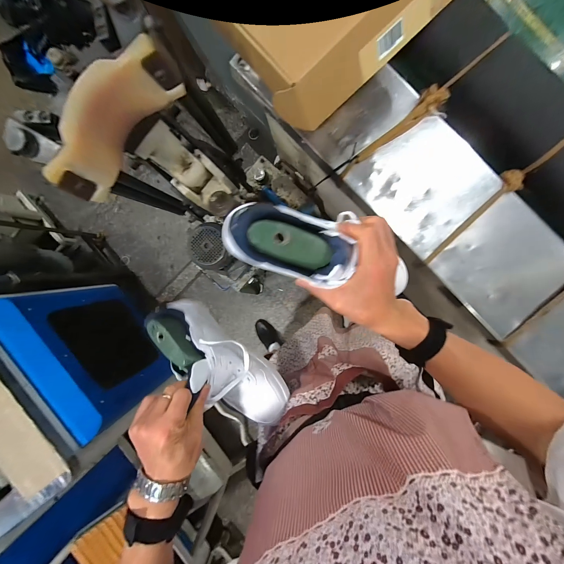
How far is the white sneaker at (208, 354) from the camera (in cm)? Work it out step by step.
Edge pixels: (151, 313), (278, 422)
Physical span parallel to the image plane ~ 27.5 cm
Apparent span = sqrt((278 - 151)**2 + (422 - 313)**2) = 167 px
Focal length ~ 250 px
Depth = focal length * physical span / apparent span = 250 * 27.5 / 167 = 41.2 cm
